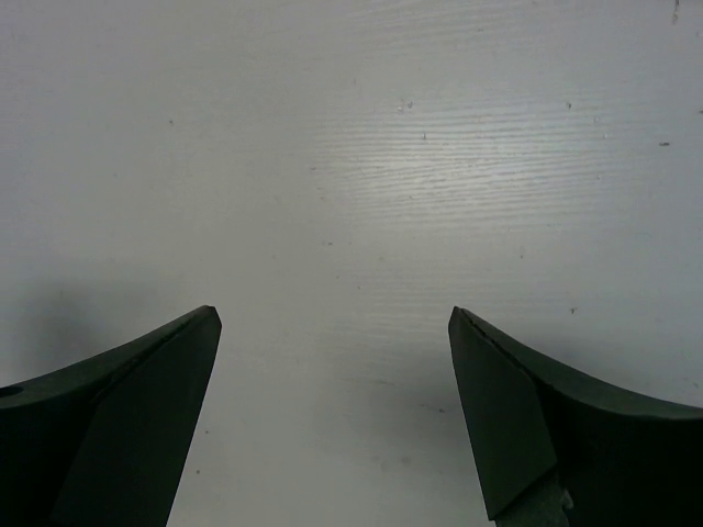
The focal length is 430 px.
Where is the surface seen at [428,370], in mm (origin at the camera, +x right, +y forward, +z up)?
(48, 270, -63)

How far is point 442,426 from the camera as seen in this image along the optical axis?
0.882 feet

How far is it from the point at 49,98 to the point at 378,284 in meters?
0.343

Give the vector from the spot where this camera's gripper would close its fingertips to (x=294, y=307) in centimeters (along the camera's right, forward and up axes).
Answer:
(-3.3, 15.2, -1.0)

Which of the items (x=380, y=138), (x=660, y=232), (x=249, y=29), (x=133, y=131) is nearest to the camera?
(x=660, y=232)

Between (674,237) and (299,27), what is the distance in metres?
0.262

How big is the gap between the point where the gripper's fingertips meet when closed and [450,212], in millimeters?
140

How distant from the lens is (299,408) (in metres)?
0.303

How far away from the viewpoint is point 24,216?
1.298 ft

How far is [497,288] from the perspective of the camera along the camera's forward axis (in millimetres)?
254

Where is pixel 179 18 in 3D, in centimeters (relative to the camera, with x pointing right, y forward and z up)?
(-13.2, 32.6, 19.3)

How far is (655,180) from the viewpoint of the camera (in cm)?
22.4

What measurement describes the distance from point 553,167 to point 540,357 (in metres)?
0.175

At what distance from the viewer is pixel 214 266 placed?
1.061 feet

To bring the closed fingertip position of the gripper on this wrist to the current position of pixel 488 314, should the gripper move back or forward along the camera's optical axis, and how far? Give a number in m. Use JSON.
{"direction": "forward", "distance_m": 0.107}

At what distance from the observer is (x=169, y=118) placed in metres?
0.332

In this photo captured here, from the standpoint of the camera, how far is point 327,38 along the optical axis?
11.19 inches

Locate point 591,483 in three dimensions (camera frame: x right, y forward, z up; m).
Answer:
(0.036, 0.064, -0.032)

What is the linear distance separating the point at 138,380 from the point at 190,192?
0.853 ft

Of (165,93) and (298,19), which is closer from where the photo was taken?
(298,19)

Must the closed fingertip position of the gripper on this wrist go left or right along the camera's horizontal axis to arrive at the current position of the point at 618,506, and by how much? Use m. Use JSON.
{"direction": "right", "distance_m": 0.045}

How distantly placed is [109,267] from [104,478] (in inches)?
12.72

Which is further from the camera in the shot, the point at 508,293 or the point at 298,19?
the point at 298,19

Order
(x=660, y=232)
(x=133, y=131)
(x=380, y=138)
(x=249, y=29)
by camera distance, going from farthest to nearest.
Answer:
(x=133, y=131)
(x=249, y=29)
(x=380, y=138)
(x=660, y=232)

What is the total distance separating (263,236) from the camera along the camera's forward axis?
307mm

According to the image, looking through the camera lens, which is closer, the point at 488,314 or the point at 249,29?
the point at 488,314

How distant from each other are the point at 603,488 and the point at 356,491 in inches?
10.22
